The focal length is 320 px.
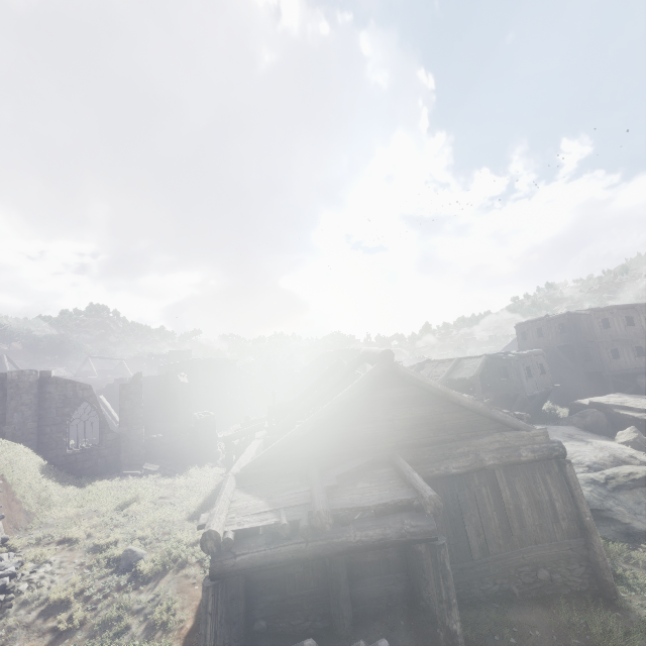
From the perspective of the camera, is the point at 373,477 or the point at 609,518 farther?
the point at 609,518

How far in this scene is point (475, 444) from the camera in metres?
9.11

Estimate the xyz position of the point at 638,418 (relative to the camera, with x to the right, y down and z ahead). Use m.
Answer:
(17.97, 5.44, 18.41)

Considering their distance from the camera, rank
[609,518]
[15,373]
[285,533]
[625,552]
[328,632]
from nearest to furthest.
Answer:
[285,533], [328,632], [625,552], [609,518], [15,373]

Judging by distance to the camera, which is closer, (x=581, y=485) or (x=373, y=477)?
(x=373, y=477)

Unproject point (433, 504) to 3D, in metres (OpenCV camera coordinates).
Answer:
(2.27, 3.72, 6.64)

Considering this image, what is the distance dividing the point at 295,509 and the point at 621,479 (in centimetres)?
1471

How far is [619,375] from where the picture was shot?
3011cm

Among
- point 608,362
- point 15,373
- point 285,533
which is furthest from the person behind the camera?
point 608,362

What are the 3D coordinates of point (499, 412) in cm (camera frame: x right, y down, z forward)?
(511, 259, 937)

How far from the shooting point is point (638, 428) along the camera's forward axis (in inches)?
739

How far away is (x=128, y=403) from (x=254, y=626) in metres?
17.6

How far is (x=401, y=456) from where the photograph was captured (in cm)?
871

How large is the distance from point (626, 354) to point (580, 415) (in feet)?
40.9

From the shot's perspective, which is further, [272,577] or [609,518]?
[609,518]

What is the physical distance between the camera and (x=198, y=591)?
9047mm

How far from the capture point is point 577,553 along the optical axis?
8.59m

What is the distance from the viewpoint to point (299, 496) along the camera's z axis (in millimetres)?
7367

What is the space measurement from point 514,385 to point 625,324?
13.7 metres

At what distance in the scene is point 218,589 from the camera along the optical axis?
6113mm

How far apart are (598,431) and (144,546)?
25.1m

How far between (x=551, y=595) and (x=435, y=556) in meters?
4.68

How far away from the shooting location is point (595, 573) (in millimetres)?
8531
